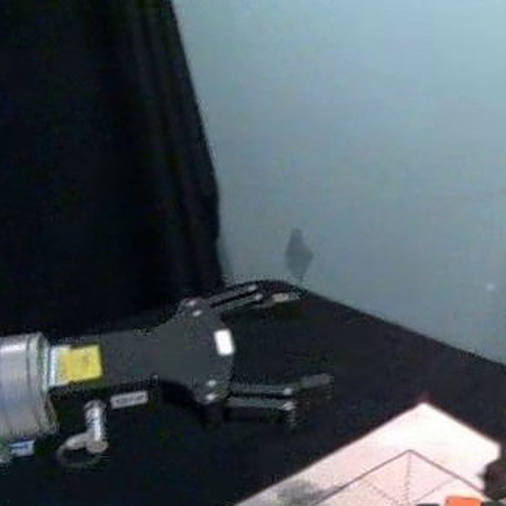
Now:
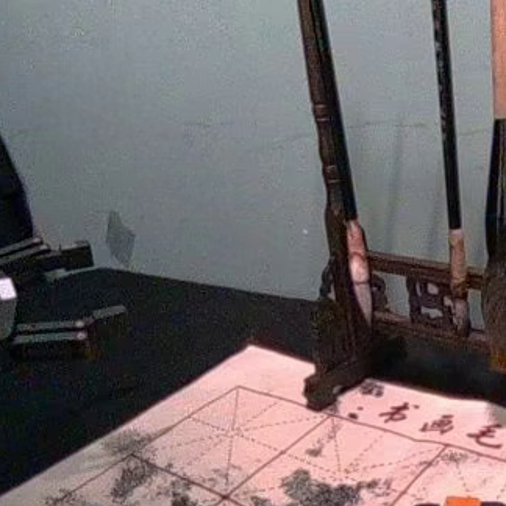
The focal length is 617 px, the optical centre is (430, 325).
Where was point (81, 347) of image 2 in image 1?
[286, 416]
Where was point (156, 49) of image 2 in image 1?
[371, 86]
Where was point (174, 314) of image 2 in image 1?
[346, 348]
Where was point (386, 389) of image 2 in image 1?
out of view
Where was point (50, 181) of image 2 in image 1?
[246, 192]
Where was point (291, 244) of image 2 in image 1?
[473, 297]
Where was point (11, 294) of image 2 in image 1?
[229, 349]
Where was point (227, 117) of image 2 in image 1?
[430, 162]
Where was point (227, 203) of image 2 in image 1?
[413, 244]
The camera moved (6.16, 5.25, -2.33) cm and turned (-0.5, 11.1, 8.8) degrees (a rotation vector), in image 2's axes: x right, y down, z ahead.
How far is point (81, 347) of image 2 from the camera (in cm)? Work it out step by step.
In image 1: (286, 416)
Lens distortion: small
Without the rotation = (286, 416) rotated by (0.5, -11.1, -8.8) degrees = (170, 448)
Shift in y = 448 - 347 = 101 px
Pixels from centre = 448 - 325 = 123 px
Depth = (focal length * move down - pixels from centre * move ahead) / shift = (617 * 5.25 - 123 * (-2.33)) / 101 = (3239.25 - (-286.59)) / 101 = 3525.84 / 101 = 34.9 cm
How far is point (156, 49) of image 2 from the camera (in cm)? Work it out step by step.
In image 1: (371, 86)
Lens distortion: small
Without the rotation = (371, 86) rotated by (0.5, -11.1, -8.8) degrees = (208, 91)
Shift in x = 208 - 156 = 52 px
Pixels from centre = 208 - 430 = -222 px
Depth = (focal length * move right - pixels from centre * move ahead) / shift = (617 * 6.16 - (-222) * (-2.33)) / 52 = (3800.72 - 517.26) / 52 = 3283.46 / 52 = 63.1 cm
